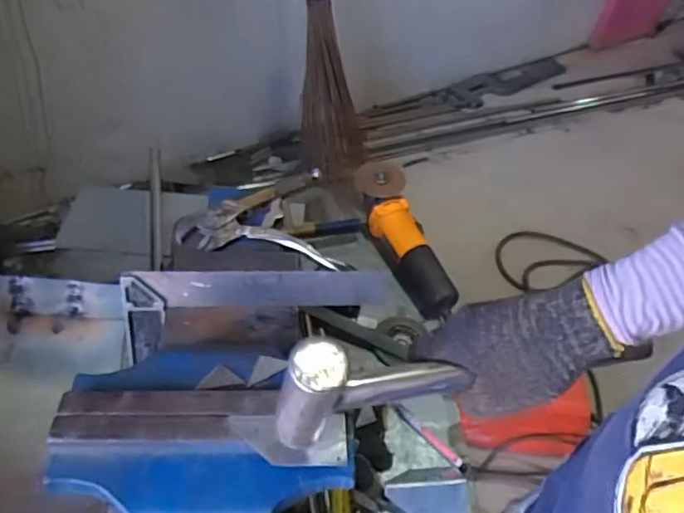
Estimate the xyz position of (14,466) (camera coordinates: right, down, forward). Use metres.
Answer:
(-0.423, 0.271, 0.778)

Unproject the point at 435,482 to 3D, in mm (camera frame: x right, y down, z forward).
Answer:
(115, 278, 739)

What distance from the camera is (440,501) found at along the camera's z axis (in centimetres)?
73.0

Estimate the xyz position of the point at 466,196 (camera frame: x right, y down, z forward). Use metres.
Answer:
(0.407, -0.196, 1.962)

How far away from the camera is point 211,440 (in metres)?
0.513

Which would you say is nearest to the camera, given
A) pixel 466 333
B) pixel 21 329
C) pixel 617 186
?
pixel 466 333

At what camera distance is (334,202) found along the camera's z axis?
1774mm

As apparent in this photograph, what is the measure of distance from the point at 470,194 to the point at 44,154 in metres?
1.276

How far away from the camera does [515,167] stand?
6.956 feet

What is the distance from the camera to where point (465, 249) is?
1.815 m

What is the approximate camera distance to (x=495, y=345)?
41.6cm

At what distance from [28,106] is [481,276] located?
1315 millimetres

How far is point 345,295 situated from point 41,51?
1200 millimetres

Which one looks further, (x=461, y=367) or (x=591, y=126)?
(x=591, y=126)

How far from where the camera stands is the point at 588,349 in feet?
1.319

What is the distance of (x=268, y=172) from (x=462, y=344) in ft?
5.248

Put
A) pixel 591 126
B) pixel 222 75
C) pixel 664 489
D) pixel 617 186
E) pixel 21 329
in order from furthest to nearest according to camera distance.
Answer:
pixel 591 126 → pixel 617 186 → pixel 222 75 → pixel 21 329 → pixel 664 489

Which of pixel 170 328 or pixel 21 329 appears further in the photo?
pixel 21 329

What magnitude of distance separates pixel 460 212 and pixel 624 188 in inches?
25.12

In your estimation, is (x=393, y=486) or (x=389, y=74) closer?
(x=393, y=486)

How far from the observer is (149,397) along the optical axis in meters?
0.530

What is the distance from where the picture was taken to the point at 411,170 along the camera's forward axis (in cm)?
202.2

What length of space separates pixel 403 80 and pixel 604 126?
0.808m
